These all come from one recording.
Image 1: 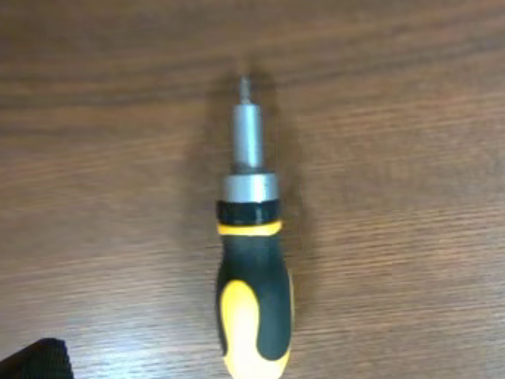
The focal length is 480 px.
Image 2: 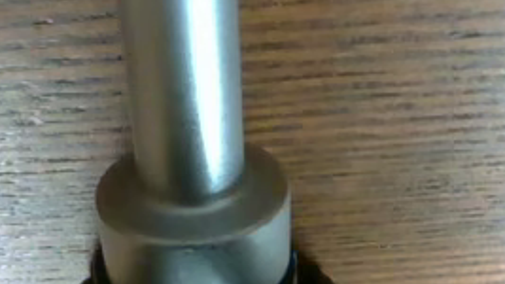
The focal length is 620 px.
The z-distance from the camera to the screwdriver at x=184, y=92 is 7 cm.
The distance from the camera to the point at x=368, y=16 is 7 cm.
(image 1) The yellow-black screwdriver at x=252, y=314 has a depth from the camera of 17 cm.
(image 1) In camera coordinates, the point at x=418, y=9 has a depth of 17 cm.
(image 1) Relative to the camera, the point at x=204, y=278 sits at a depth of 21 cm.
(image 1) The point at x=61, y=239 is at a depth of 21 cm.
